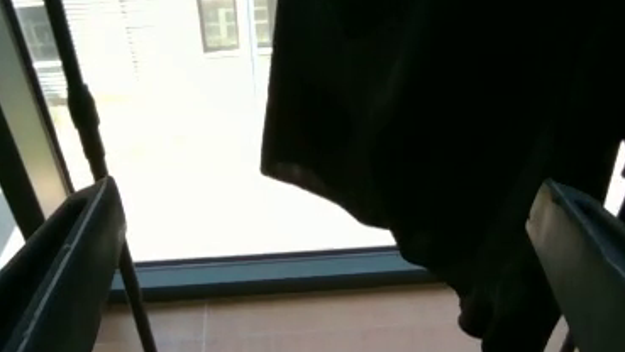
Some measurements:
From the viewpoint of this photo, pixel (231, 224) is 64.3 in away.
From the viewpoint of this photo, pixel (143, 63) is 53.6 in away.
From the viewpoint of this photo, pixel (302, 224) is 65.4 in away.
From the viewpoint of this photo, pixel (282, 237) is 66.1 in away.
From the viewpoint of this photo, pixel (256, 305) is 59.3 in away.
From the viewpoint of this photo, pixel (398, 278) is 61.2 in away.
